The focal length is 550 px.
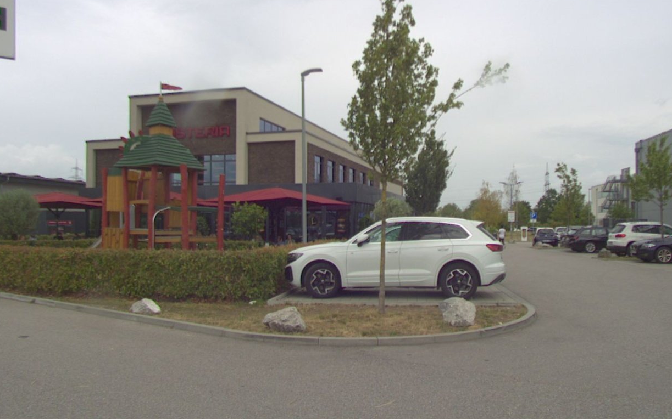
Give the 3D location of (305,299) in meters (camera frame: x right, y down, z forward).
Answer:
(-0.65, 1.87, 11.64)

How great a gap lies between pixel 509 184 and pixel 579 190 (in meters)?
40.5

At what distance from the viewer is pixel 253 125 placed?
3301 cm

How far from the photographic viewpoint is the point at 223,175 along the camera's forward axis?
15127mm

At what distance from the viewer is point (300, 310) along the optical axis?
10151 millimetres

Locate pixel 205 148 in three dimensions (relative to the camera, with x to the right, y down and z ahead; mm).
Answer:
(-7791, -3559, 33134)

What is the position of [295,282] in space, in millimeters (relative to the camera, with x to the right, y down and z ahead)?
(-846, 1509, 11690)

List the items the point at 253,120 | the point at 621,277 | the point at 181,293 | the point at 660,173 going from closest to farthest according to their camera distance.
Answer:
the point at 181,293
the point at 621,277
the point at 660,173
the point at 253,120

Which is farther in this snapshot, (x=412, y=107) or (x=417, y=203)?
(x=417, y=203)

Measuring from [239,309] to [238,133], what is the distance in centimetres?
2245

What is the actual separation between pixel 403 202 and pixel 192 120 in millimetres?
16610

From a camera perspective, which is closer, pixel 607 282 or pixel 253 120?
pixel 607 282

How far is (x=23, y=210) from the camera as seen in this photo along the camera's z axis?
64.8ft

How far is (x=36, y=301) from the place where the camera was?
11.5m

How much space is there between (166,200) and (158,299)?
5760 mm

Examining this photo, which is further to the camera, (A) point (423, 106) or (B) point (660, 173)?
(B) point (660, 173)

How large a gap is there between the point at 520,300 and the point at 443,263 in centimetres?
186

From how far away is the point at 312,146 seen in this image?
32332 millimetres

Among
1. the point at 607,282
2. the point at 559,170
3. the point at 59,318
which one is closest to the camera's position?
the point at 59,318

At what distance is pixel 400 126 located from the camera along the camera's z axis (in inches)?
358

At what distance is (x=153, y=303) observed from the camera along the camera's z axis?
9.66m

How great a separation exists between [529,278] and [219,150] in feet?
70.8

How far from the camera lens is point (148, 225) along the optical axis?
1477 centimetres
